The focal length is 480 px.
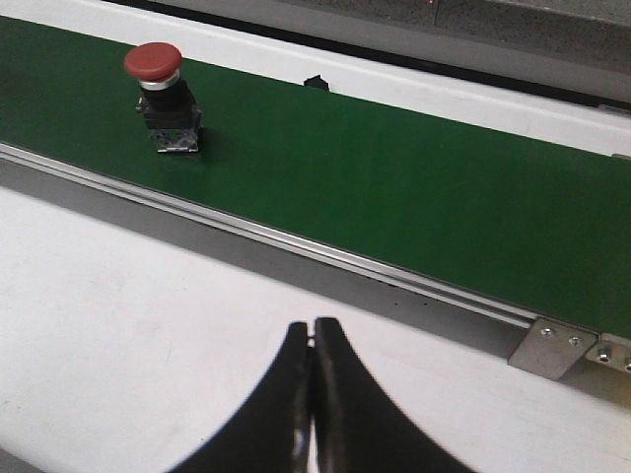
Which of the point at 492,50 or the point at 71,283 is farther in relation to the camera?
the point at 492,50

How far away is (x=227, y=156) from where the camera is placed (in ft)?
1.212

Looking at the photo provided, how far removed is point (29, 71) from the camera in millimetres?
446

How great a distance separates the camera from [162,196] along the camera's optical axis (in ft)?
1.140

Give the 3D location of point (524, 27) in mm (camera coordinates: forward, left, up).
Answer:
(448, -194, 181)

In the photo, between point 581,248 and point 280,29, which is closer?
point 581,248

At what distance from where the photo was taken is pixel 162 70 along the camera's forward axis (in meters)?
0.306

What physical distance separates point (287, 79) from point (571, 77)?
0.951 feet

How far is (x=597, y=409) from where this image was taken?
0.316 meters

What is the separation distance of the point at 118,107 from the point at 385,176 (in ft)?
0.763

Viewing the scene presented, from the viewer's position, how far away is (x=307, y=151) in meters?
0.370

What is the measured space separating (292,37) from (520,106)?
0.882ft

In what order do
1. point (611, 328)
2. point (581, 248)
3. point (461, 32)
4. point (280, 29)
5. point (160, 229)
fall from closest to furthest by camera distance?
point (611, 328) → point (581, 248) → point (160, 229) → point (461, 32) → point (280, 29)

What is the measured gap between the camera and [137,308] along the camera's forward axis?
0.372 metres

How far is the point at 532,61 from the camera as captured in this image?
1.596 feet

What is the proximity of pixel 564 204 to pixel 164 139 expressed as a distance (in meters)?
0.284

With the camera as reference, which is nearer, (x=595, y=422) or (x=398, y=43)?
(x=595, y=422)

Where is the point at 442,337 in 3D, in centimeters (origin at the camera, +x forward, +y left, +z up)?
(34.9, -9.3, -8.1)

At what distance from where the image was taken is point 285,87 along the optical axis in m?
0.417

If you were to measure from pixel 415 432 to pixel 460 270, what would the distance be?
9.60 inches

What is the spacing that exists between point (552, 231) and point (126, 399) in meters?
0.304

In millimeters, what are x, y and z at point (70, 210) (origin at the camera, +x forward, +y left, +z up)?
(433, 214, 13)

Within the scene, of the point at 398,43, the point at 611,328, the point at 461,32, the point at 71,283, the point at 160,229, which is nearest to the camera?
the point at 611,328
